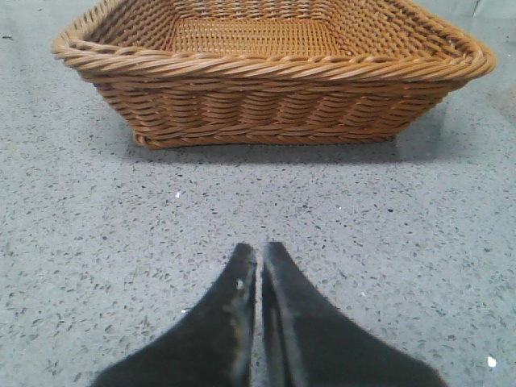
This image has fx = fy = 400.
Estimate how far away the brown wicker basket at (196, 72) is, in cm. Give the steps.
Real size ≈ 20.8 cm
Edges: (81, 74), (484, 74)
Size in pixels = 484 - 81 = 403 px
Distance from the camera = focal length × real size / size in pixels = 400 × 20.8 / 403 = 20.6 cm
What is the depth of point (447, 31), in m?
0.263
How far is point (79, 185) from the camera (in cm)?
22.0
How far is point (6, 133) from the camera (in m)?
0.264
